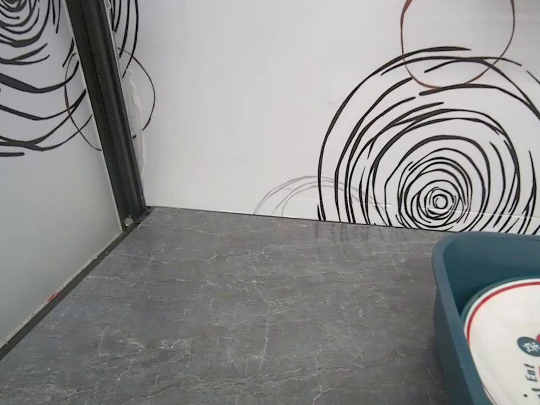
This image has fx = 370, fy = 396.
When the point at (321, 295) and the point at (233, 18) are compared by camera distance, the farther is the point at (233, 18).
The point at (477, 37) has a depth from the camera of 17.1 in.
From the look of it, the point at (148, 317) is 13.1 in from the camera.
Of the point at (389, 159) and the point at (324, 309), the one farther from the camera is the point at (389, 159).
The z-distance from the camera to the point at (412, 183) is 19.7 in.
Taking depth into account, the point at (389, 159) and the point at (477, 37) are 6.2 in apart.
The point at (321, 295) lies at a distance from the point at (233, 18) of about 13.1 in.
